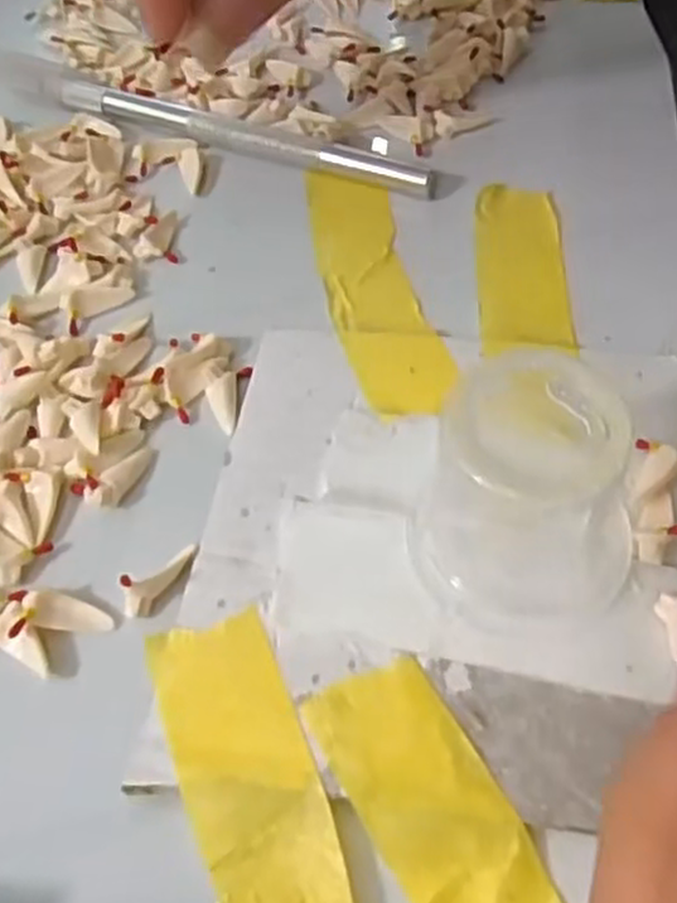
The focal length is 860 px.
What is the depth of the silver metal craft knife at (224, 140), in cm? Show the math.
Edge pixels: (59, 93), (435, 181)
True span across the line of sight ≈ 10.2 cm
Span in the image = √((435 - 59)² + (181 - 93)²) = 386 px
Distance from the camera = focal length × true span / span in the image = 860 × 10.2 / 386 = 22.7 cm
